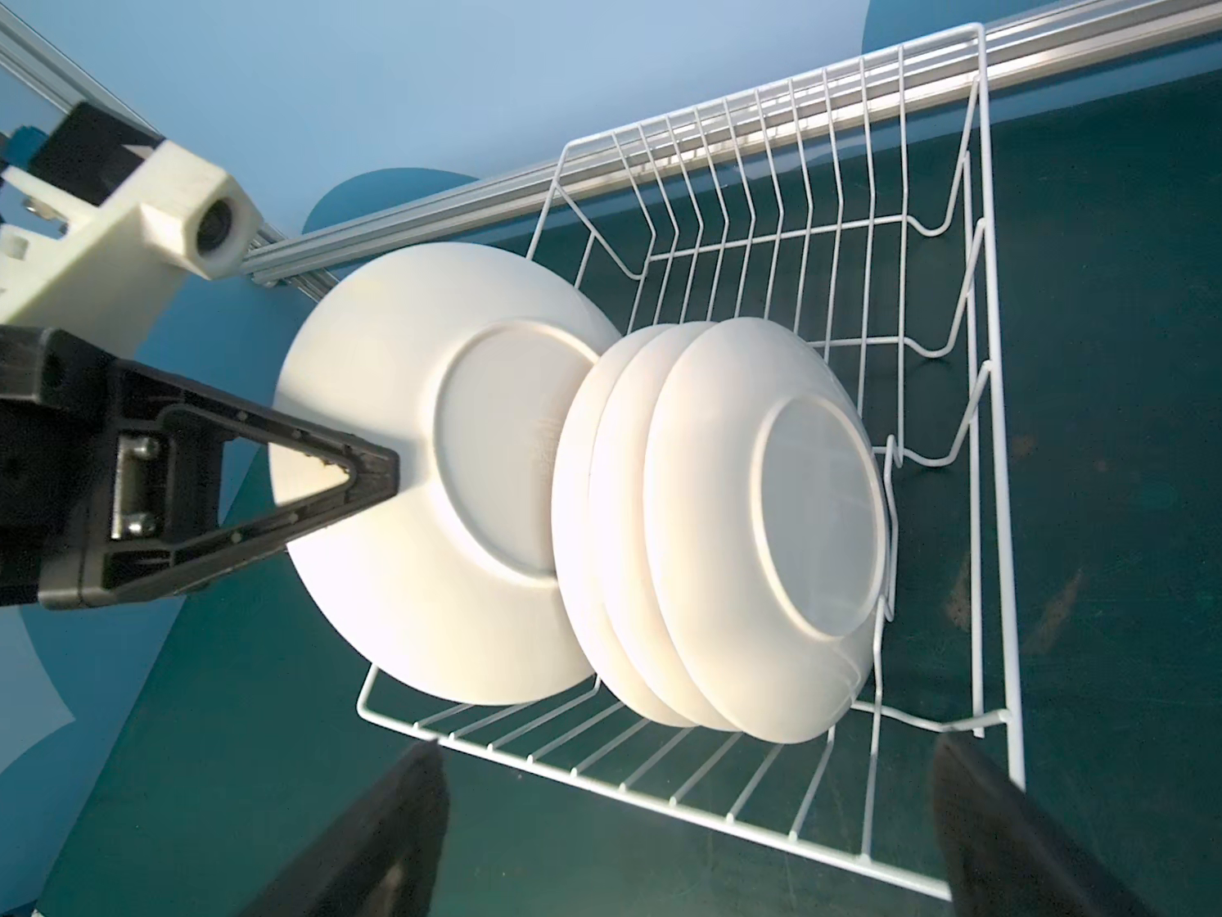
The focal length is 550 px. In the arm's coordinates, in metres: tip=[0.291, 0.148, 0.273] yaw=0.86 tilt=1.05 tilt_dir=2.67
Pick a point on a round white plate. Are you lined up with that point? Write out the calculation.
Round white plate: pixel (444, 353)
Going straight down, the gripper lands at: (856, 781)
Offset right in the picture ≈ -0.103 m
Offset up in the picture ≈ 0.133 m
Picture right, in the arm's axes = (cos(yaw), sin(yaw)) = (cos(0.86), sin(0.86)) = (0.652, 0.758)
Picture up, in the arm's axes = (-sin(yaw), cos(yaw)) = (-0.758, 0.652)
Move = offset right · picture right + offset up · picture up = -0.103 · (0.652, 0.758) + 0.133 · (-0.758, 0.652) = (-0.168, 0.009) m
New position = tip + move = (0.291, 0.148) + (-0.168, 0.009) = (0.123, 0.157) m
Distance to move = √((-0.168)² + 0.009²) = 0.168 m
Lined up (within 0.02 m)? 0.168 ≥ 0.02, so no
